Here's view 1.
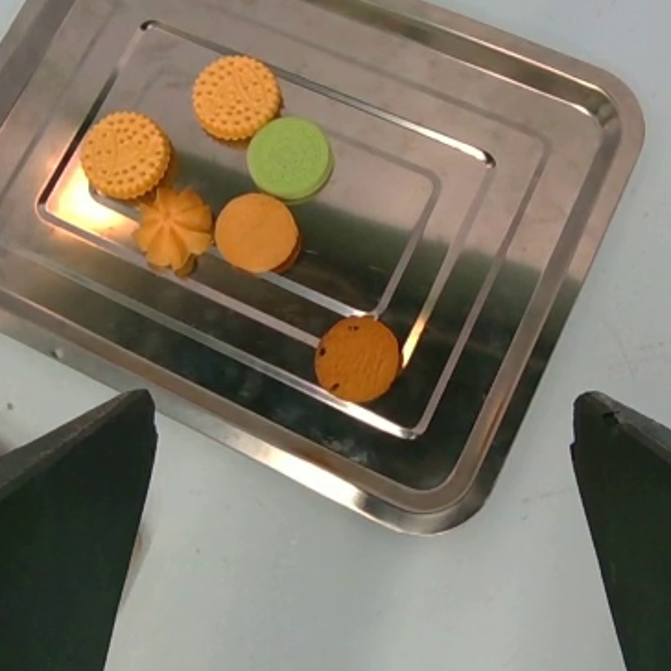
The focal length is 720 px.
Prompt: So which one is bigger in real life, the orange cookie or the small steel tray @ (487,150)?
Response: small steel tray

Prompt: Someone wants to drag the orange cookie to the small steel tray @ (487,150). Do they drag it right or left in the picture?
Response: right

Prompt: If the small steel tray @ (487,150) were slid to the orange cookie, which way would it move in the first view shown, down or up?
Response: down

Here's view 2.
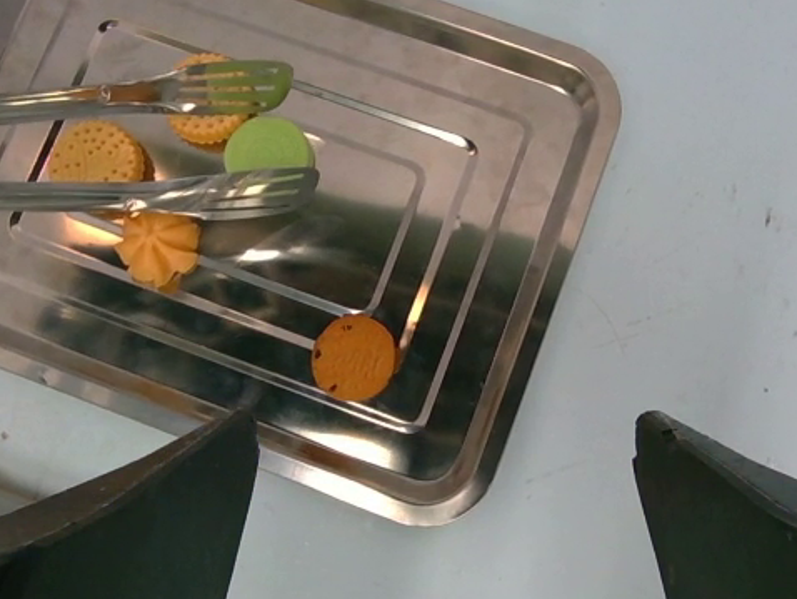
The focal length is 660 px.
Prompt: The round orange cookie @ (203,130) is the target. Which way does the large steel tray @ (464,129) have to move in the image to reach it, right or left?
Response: left

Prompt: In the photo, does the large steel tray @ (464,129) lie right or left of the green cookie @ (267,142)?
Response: right

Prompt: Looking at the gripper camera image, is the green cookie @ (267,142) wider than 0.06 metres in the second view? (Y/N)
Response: N

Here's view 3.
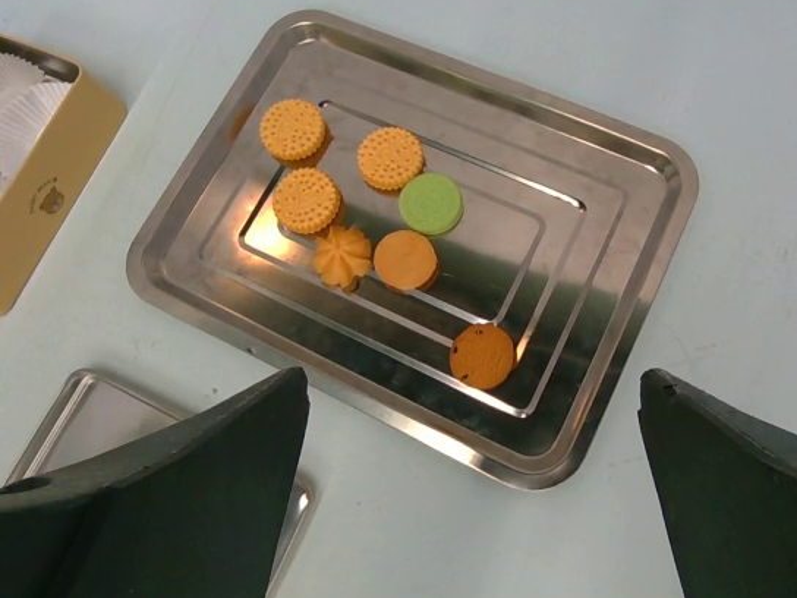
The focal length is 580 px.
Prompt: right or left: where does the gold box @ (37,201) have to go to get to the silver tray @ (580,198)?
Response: right

